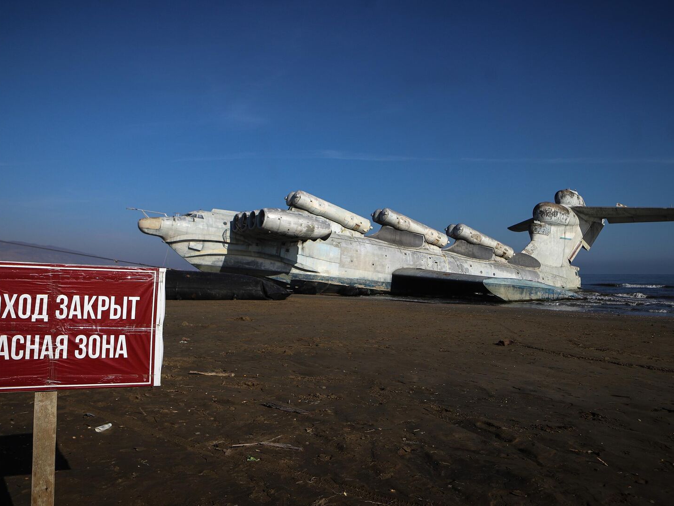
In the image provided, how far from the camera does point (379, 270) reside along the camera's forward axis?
21368 mm

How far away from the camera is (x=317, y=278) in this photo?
1947cm

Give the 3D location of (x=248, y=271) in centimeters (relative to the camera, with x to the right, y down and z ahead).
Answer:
(-358, 75, 1834)

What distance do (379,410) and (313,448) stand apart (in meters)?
0.99

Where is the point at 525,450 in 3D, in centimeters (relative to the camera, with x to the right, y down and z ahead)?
(131, 137, 314)

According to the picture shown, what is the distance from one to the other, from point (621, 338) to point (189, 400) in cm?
812

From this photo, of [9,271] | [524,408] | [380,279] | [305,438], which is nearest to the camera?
[9,271]

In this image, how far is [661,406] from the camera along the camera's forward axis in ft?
13.7

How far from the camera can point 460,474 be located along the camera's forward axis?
2.76 metres

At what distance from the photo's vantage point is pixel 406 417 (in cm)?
378

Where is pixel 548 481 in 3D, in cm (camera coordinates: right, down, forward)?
(126, 136, 268)

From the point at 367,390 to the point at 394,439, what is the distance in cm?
121

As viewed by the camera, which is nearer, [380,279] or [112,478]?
[112,478]

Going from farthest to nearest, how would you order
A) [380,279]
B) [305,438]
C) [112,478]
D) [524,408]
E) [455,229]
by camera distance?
1. [455,229]
2. [380,279]
3. [524,408]
4. [305,438]
5. [112,478]

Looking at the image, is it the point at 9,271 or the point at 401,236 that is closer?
the point at 9,271

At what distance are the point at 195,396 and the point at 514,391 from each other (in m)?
3.14

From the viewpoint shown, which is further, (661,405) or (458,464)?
(661,405)

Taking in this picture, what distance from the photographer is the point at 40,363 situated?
2.16 metres

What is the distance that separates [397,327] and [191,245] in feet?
35.8

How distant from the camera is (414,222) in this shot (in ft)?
77.3

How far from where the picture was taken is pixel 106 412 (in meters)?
3.71

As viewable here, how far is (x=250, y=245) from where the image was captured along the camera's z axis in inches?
720

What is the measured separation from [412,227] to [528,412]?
19660mm
